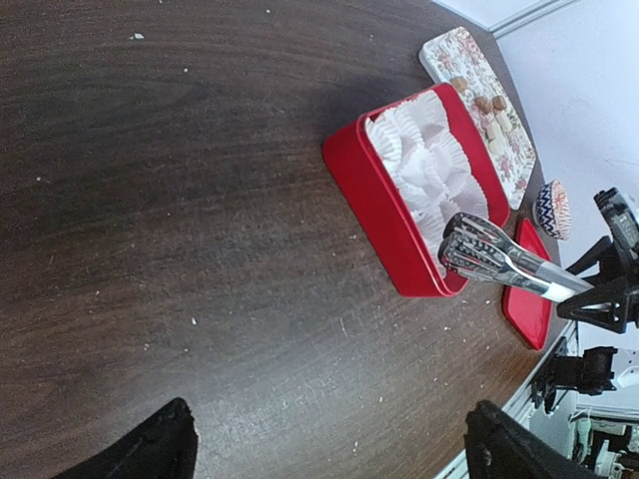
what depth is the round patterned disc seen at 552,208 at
0.496 m.

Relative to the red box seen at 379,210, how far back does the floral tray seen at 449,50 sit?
0.178 m.

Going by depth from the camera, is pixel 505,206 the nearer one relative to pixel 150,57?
No.

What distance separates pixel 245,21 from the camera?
0.268 m.

